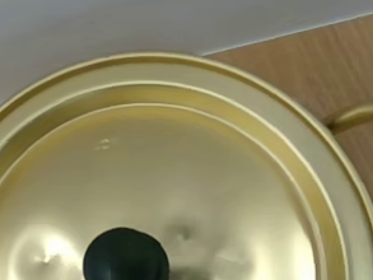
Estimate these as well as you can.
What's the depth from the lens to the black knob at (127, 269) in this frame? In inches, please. Around 5.9 inches.
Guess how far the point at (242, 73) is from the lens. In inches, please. Around 7.6 inches.
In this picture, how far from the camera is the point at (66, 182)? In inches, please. Around 7.6 inches.
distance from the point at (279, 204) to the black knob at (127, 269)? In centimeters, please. Around 6.4 centimeters.
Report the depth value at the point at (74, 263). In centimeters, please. Around 18.1 centimeters.
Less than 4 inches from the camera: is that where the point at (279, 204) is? No.
